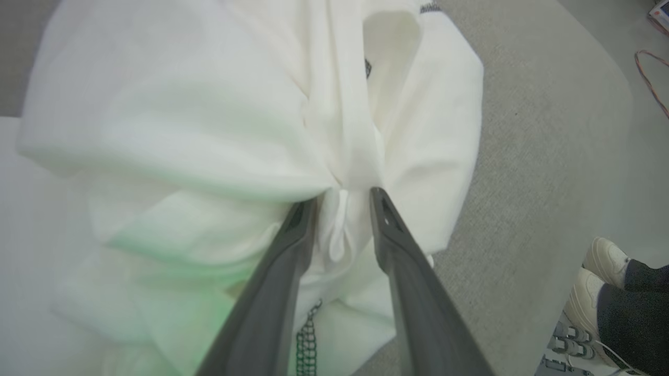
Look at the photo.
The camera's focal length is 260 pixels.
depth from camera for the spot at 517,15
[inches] 11.2
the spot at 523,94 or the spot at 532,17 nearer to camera spot at 523,94
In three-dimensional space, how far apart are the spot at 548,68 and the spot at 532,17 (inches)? 3.3
